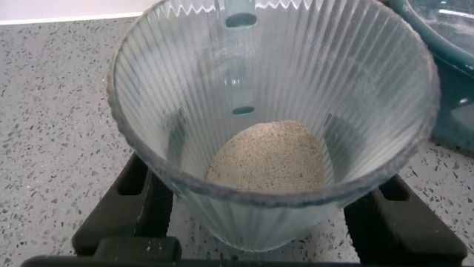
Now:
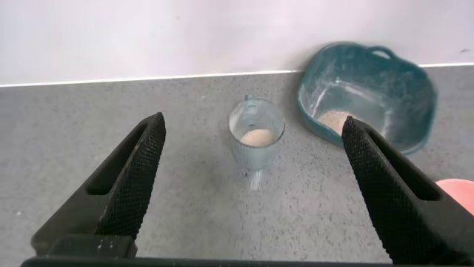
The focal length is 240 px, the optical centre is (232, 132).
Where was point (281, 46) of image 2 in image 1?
out of view
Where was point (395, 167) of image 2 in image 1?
on the gripper
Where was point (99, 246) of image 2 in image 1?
on the gripper
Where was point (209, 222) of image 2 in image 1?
out of view
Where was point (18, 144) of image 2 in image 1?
out of view
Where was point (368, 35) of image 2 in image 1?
out of view
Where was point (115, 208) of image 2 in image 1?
on the gripper
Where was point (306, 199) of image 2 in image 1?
out of view
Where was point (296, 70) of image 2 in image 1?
out of view
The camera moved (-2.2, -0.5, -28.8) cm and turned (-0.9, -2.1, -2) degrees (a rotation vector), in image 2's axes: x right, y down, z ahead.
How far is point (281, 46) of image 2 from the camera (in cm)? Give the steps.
In image 1: out of view, so can't triangulate
Estimated depth ~ 48.6 cm
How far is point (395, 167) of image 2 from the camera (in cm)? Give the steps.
In image 1: it moves with the camera, so can't triangulate
Estimated depth ~ 8.7 cm
